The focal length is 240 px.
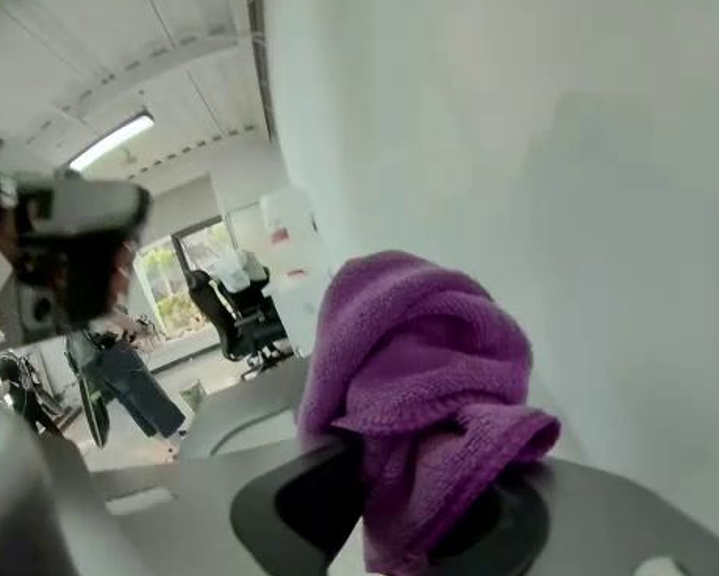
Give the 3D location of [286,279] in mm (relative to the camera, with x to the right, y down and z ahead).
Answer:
(-389, -48, 1275)

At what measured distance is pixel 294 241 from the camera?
122.2cm

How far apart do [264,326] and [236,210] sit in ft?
6.774

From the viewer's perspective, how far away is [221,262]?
6.583 ft

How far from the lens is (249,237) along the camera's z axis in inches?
126.24

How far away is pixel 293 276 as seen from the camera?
127.5cm

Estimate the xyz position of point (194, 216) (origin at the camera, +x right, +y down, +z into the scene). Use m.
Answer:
(-2.575, -1.118, 3.393)

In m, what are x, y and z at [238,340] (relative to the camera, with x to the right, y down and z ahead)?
(-1.070, 0.437, 1.989)

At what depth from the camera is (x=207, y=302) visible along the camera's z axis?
1.906 meters

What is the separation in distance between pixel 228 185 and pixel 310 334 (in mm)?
3098

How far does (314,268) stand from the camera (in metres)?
1.266

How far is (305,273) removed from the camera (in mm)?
1268

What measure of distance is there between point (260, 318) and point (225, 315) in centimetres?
30.0

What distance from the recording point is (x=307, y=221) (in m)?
1.227

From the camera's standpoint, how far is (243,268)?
2074mm
